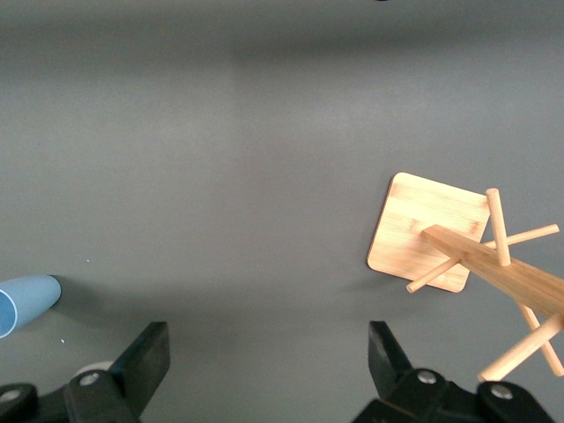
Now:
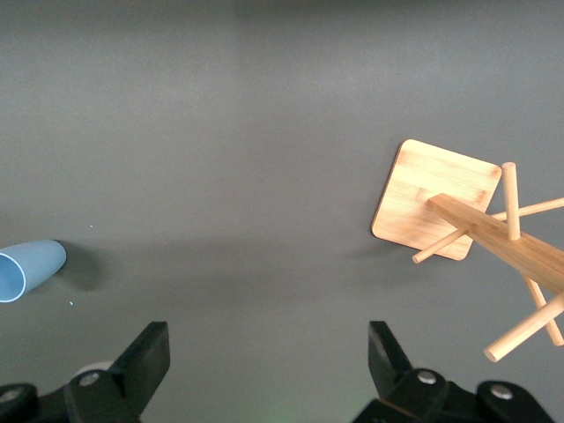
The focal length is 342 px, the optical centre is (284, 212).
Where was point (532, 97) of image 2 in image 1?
[516, 131]
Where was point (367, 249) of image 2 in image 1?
[364, 282]
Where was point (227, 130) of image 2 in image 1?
[224, 166]
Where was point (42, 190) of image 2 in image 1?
[42, 225]
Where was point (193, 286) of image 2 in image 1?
[188, 322]
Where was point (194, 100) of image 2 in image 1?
[192, 138]
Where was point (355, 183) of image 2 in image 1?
[349, 216]
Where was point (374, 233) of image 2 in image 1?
[370, 266]
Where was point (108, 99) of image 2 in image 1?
[111, 137]
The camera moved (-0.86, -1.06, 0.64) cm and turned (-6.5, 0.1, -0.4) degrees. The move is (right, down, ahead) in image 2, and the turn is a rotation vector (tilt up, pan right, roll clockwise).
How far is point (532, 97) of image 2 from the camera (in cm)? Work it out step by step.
In image 1: (516, 131)
Lens distortion: small
Without the rotation = (516, 131) rotated by (6.5, -0.1, 0.4) degrees = (524, 91)
Shift in x = 524 − 532 = -8 px, too small to triangulate
Estimated depth ≈ 50.3 cm
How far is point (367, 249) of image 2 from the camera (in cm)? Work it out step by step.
In image 1: (364, 282)
Lens distortion: small
Without the rotation = (364, 282) rotated by (6.5, -0.1, 0.4) degrees = (362, 243)
Shift in y = 243 − 249 = -6 px, too small to triangulate
Estimated depth ≈ 56.6 cm
